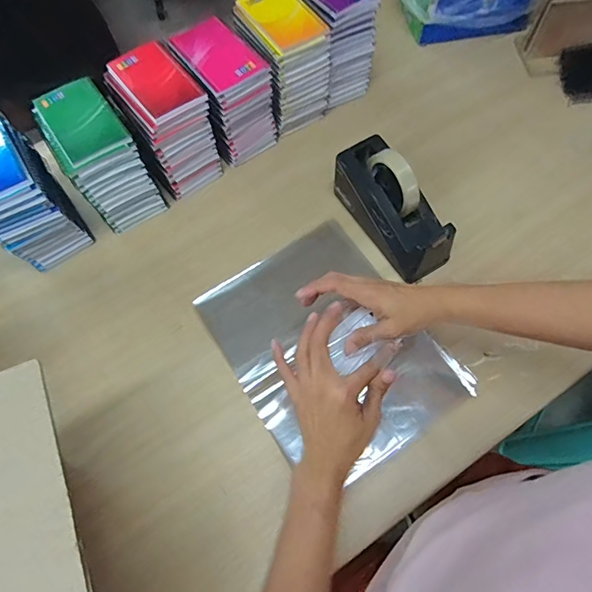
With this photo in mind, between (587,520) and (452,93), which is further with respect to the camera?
(452,93)

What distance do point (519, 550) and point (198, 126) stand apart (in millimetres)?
600

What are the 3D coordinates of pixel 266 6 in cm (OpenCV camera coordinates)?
(-4.5, -43.6, 63.6)

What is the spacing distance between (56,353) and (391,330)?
1.627 ft

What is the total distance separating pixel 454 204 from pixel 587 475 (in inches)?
21.33

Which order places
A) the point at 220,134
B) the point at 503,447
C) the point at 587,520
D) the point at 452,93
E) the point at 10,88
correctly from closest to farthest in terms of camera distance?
1. the point at 587,520
2. the point at 220,134
3. the point at 452,93
4. the point at 503,447
5. the point at 10,88

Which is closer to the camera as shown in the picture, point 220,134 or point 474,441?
point 474,441

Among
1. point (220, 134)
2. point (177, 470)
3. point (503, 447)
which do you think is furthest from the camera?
point (503, 447)

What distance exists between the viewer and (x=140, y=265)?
682 millimetres

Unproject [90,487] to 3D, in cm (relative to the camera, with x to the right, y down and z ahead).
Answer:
(-26.5, 24.7, 54.5)

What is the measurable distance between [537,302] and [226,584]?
20.59 inches

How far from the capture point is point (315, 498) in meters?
0.375

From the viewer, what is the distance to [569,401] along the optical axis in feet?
4.417

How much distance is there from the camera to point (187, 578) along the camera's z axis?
0.548m

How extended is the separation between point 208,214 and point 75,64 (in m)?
1.940

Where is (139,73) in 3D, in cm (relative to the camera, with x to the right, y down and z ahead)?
(-21.8, -30.9, 58.7)

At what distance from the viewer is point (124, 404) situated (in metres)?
0.614

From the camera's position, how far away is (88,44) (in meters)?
2.050

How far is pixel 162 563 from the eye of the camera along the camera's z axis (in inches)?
21.42

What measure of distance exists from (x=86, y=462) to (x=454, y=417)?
49.1cm

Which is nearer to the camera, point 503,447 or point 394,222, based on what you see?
point 394,222

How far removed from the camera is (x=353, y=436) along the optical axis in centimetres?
38.3

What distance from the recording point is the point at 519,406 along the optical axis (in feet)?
1.807
